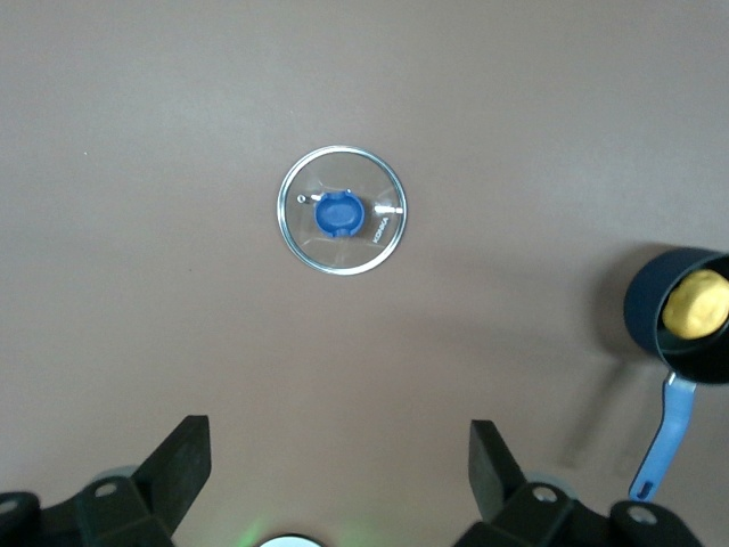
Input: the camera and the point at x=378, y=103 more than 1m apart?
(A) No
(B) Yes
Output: A
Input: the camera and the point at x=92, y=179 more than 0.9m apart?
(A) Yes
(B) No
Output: B
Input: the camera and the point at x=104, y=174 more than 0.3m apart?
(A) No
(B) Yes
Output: B
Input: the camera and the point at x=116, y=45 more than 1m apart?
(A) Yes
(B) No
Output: B
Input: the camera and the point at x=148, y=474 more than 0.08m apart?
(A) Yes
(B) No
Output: A
